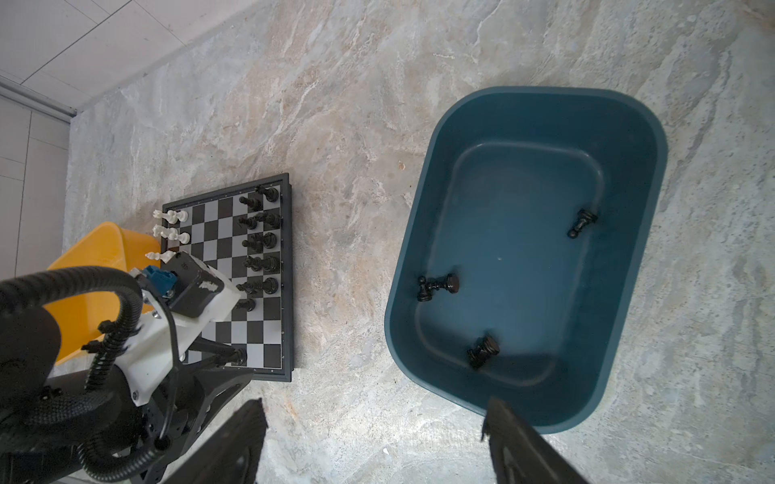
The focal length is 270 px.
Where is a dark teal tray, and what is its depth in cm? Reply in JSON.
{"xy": [524, 201], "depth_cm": 27.1}
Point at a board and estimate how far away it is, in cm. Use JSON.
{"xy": [226, 234], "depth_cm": 38.8}
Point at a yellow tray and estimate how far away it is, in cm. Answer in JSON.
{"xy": [96, 251], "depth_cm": 46.8}
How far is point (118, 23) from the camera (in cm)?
47.8
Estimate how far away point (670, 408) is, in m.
0.220
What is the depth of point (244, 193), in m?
0.384
